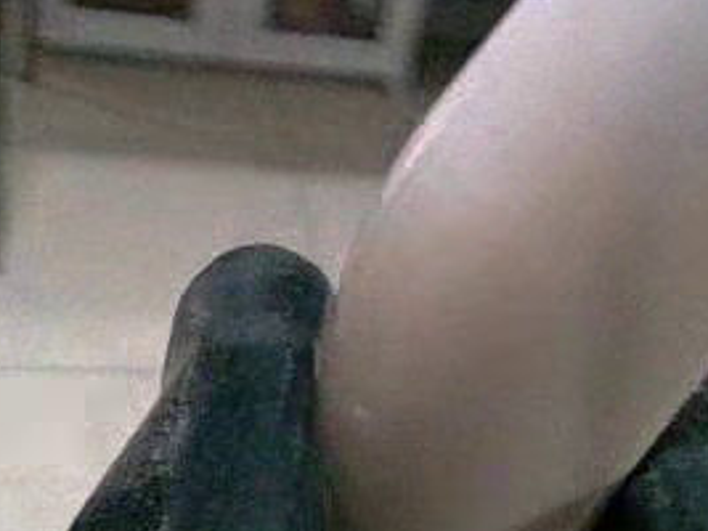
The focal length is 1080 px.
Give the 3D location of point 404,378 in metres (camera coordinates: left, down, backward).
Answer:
(-0.003, 0.006, -0.062)

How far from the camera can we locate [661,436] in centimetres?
6.4

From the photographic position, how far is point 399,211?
6.3cm

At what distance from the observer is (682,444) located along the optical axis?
0.063 metres

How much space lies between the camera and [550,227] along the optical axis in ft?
0.187

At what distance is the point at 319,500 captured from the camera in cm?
6.2

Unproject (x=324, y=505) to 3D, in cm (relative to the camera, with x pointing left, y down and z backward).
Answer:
(0.2, 1.4, -6.5)

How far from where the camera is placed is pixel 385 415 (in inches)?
2.48

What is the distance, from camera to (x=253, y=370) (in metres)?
0.067

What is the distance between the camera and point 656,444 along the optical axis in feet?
0.211

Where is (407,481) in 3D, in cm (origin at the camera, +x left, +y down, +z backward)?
(-0.3, 1.3, -6.4)

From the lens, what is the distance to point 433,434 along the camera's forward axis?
6.2 centimetres
